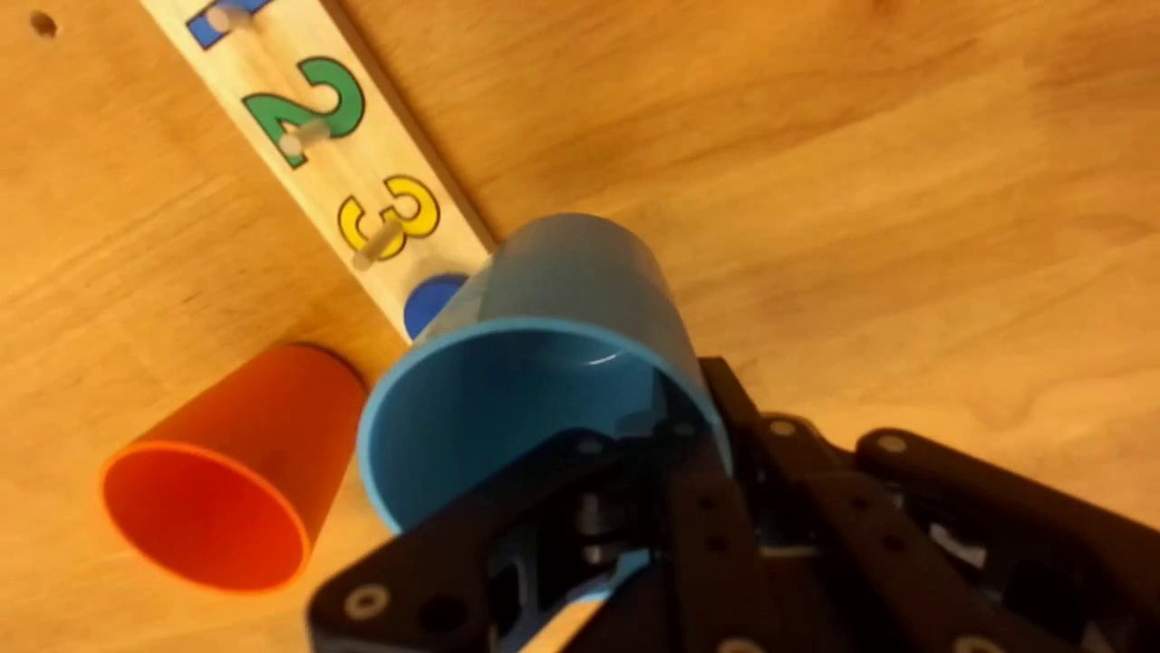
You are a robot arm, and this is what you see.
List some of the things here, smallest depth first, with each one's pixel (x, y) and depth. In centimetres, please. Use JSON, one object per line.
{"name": "wooden number peg board", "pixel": [296, 78], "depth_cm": 22.7}
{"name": "orange plastic cup", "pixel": [234, 491], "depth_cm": 29.4}

